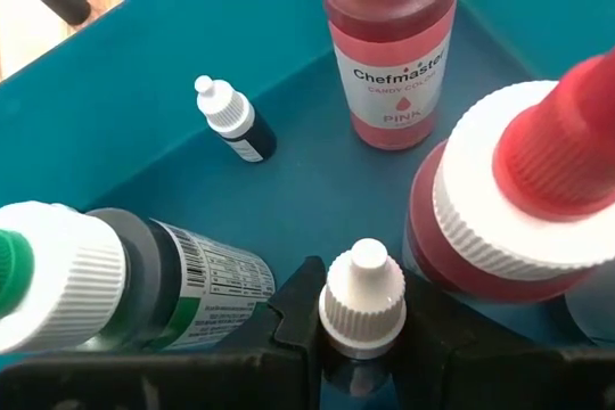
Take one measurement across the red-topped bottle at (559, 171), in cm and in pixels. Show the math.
True size: about 2.6 cm
Endpoints: (516, 85), (606, 262)
Apparent size = sqrt((606 - 516)^2 + (262 - 85)^2) = 199 px
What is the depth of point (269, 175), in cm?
16.6
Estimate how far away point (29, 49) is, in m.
0.227
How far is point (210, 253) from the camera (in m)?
0.106
